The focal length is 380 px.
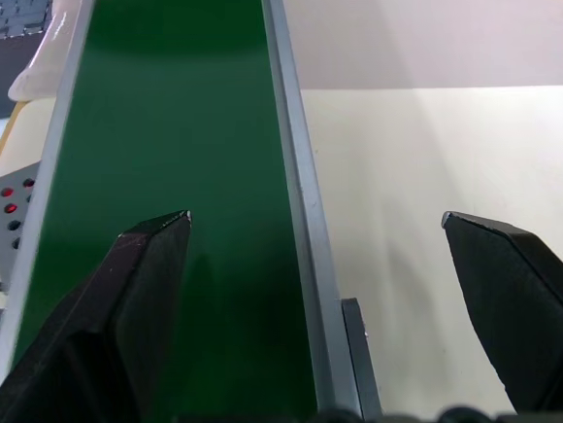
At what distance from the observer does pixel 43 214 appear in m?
0.115

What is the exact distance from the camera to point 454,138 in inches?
8.77

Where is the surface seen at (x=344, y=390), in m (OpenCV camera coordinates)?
(0.015, 0.042, 0.090)

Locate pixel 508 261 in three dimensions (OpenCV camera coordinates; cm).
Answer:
(4.6, 1.0, 7.6)

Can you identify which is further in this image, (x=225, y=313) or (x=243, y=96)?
(x=243, y=96)

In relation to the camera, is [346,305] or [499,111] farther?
[499,111]

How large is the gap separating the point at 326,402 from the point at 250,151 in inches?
3.04

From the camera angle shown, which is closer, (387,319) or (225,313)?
(225,313)

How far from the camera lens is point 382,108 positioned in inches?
9.30

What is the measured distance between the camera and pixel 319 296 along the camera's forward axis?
0.102m

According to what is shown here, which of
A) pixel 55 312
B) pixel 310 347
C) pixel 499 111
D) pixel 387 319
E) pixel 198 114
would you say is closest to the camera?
pixel 55 312

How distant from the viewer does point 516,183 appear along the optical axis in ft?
0.673

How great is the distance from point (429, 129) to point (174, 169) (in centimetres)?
16.6

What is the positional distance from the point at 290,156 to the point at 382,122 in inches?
4.95

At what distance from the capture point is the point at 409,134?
0.741 ft

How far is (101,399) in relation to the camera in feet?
0.210

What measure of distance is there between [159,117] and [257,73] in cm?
4.1

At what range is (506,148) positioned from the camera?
217mm

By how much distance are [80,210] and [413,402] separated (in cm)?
14.5

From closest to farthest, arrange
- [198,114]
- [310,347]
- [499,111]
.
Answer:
[310,347]
[198,114]
[499,111]

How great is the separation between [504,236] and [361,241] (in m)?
0.116

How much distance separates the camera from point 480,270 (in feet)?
0.286

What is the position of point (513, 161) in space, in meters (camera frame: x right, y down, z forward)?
(0.131, -0.028, 0.212)
